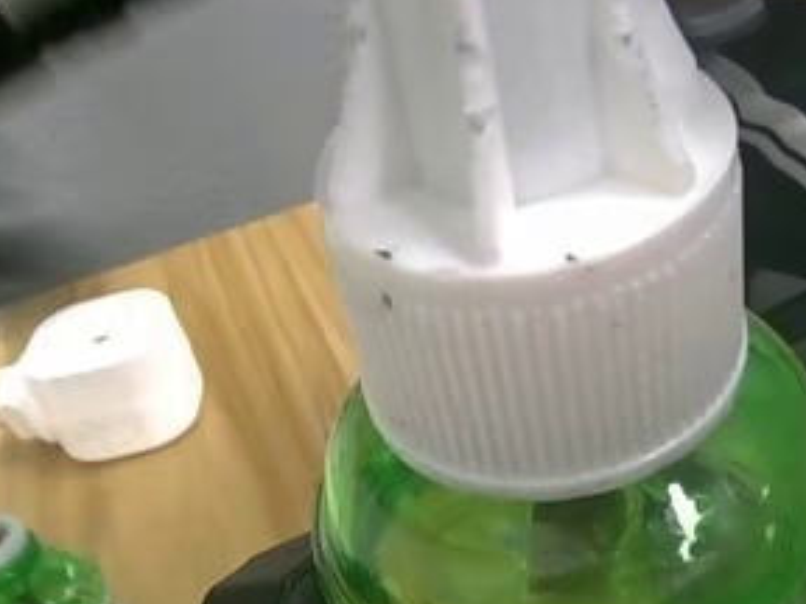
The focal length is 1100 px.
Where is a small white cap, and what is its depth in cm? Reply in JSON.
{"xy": [533, 169], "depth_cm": 6.3}
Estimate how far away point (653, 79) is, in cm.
6.3
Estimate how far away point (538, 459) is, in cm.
6.8
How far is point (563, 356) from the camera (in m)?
0.06
